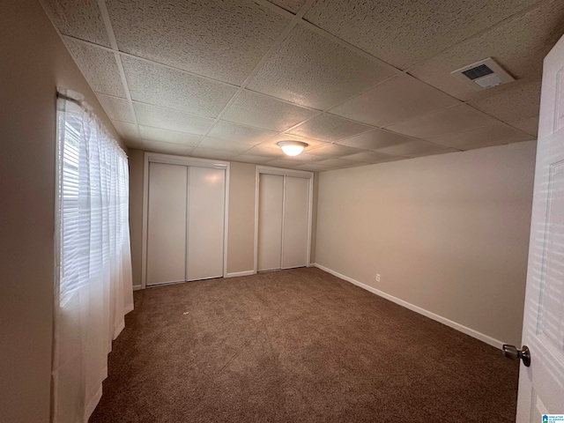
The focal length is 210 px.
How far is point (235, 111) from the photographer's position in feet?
5.96

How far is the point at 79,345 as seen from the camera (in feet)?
4.32

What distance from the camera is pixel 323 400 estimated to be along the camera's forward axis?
1650 millimetres

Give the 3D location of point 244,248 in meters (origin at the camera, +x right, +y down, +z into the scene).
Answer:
(-0.77, 0.77, 4.42)

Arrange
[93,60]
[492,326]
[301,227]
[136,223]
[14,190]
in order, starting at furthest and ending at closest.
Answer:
[301,227] → [136,223] → [492,326] → [93,60] → [14,190]

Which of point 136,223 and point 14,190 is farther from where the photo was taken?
point 136,223

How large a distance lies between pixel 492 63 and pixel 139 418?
9.81ft

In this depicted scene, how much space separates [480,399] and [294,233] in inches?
145

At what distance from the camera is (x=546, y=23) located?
85 centimetres

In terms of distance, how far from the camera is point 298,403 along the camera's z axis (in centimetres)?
162

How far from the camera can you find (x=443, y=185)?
2.88 meters

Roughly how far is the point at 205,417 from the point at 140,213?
9.99 ft

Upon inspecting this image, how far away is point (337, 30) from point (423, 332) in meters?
3.17

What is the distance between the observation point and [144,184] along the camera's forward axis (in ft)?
11.6

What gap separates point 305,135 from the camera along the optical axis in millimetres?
2385

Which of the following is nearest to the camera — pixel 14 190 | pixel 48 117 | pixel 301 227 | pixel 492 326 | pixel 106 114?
pixel 14 190

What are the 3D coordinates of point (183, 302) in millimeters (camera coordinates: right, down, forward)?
(-1454, 1349, 3180)

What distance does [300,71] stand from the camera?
124 centimetres

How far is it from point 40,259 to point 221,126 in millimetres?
1708

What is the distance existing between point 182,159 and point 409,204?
3796mm

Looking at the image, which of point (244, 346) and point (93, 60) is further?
point (244, 346)

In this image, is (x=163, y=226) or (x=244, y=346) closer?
(x=244, y=346)

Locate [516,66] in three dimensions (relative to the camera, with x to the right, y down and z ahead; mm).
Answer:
(1207, -745, 1104)
